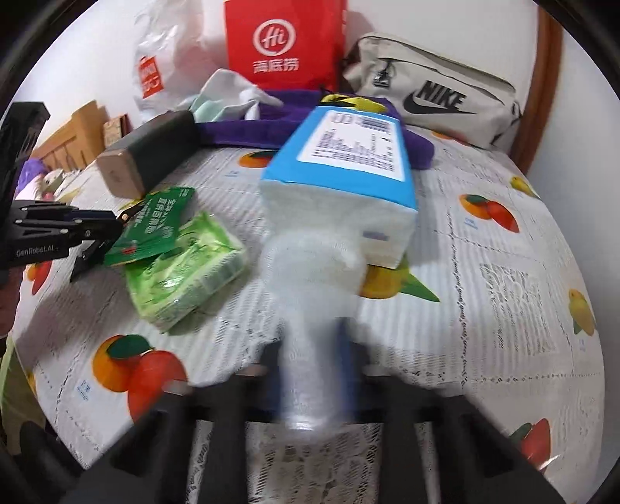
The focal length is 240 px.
Question: How far away from the viewer does the surface at (449, 316) sit? Use centimeters. Digits only.
Answer: 13.1

Question: The surface at (434, 287) is less than 20 centimetres from camera, true? (Y/N)
Answer: Y

Question: How far is the surface at (449, 316) away from the surface at (439, 352)? Use centimeters. Digits only.
Answer: 2.7

Question: farther from camera: the surface at (155, 431) or the surface at (439, 126)?
Answer: surface at (439, 126)

Question: Who is nearer to the camera, the surface at (439, 352) or the surface at (252, 69)?
Answer: surface at (439, 352)

Question: Could you tell me how far apart the surface at (252, 69) and the surface at (155, 431) really are? Use centimeters. Digits only.
Answer: 55.1

Question: distance the surface at (290, 233) and the surface at (434, 287)
Use centimeters. Digits only.
Answer: 10.2

Question: What's the camera depth reading for the surface at (290, 233)? Use centimeters. Digits only.
Answer: 14.4

